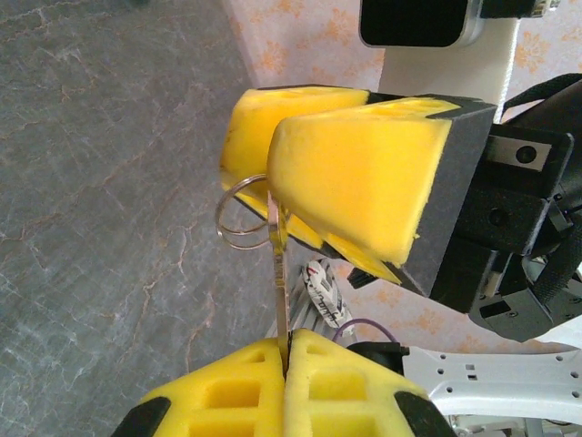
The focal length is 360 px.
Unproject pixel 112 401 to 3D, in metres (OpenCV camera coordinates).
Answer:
(-0.117, 0.122, 0.238)

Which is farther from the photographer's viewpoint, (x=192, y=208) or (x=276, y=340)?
(x=192, y=208)

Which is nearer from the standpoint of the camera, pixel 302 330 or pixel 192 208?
pixel 302 330

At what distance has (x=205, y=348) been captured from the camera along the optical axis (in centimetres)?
33.6

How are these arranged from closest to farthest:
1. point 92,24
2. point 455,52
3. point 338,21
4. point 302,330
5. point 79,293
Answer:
point 302,330
point 455,52
point 79,293
point 92,24
point 338,21

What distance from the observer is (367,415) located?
5.8 centimetres

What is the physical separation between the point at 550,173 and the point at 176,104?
0.36m

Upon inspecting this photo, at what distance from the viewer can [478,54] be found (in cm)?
13.4

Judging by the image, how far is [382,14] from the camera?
137mm

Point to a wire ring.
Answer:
(238, 211)

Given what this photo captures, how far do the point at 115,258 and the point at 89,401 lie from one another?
0.10 metres

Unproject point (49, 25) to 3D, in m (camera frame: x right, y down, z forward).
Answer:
(-0.177, -0.144, 0.265)

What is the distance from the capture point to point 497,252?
118 millimetres

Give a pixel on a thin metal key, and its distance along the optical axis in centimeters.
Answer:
[280,273], 8.9 centimeters

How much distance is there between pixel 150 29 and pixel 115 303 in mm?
289

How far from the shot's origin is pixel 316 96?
0.348 ft

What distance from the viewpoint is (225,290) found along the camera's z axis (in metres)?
0.39

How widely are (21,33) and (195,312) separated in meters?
0.25

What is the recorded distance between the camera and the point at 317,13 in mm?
588
